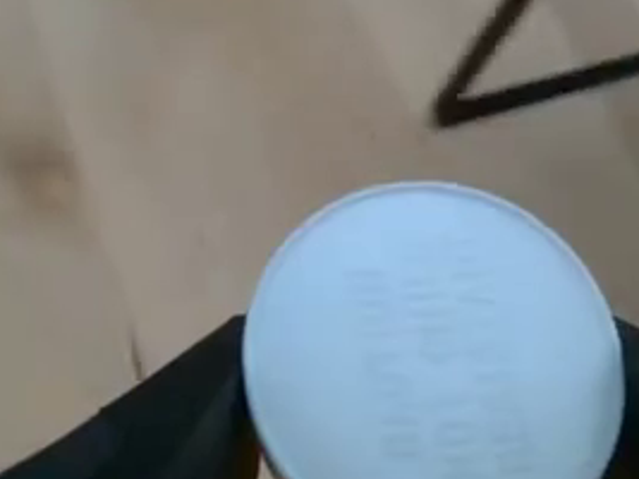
Input: What's the range from the camera to the point at (5, 164) in centimeters? Just the number.
Output: 30.9
Input: Range to the point at (132, 228) in centimeters? Just the number.
Output: 30.9
Input: Depth estimate for the white cap seen at (431, 370), please. (Unit: centimeters) Just the number.
Output: 8.9
Input: How far does the camera sit from the point at (537, 425) in centimeters? Just the number.
Output: 8.6
